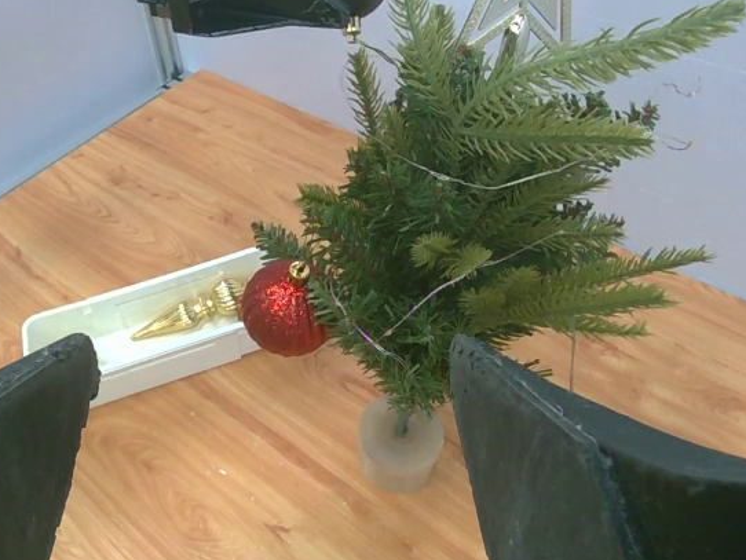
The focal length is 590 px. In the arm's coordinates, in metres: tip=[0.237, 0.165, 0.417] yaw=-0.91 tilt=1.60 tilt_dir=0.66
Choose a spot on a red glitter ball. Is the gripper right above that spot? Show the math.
Red glitter ball: pixel (284, 329)
Spot straight below the gripper: below the image
Offset right in the image ≈ -0.008 m
Offset up in the image ≈ 0.112 m
Image right, in the arm's axes = (cos(yaw), sin(yaw)) = (cos(-0.91), sin(-0.91)) = (0.614, -0.790)
Image up, in the arm's axes = (-sin(yaw), cos(yaw)) = (0.790, 0.614)
Move = offset right × image right + offset up × image up = -0.008 × (0.614, -0.790) + 0.112 × (0.790, 0.614) = (0.084, 0.075) m
New position = tip + move = (0.237, 0.165) + (0.084, 0.075) = (0.321, 0.240) m
Length of the move = √(0.084² + 0.075²) = 0.113 m
Lined up (within 0.02 m)? 0.113 ≥ 0.02, so no
